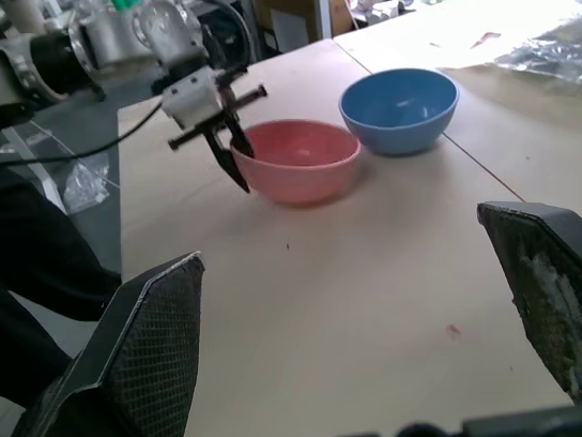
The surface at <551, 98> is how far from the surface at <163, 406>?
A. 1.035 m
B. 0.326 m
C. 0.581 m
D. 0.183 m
C.
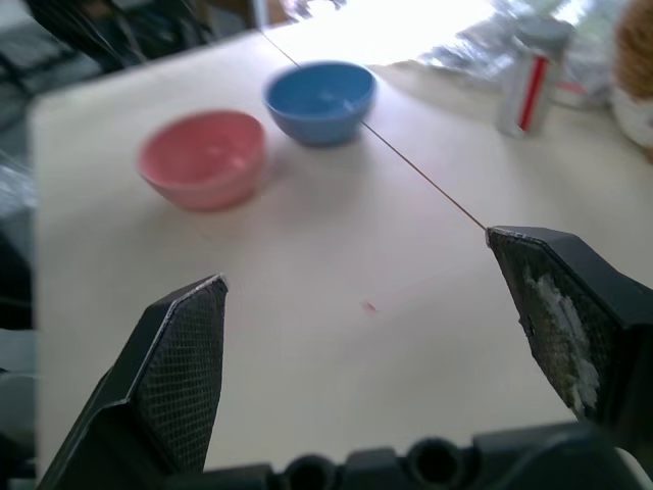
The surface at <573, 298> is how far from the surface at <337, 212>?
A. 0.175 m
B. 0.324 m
B.
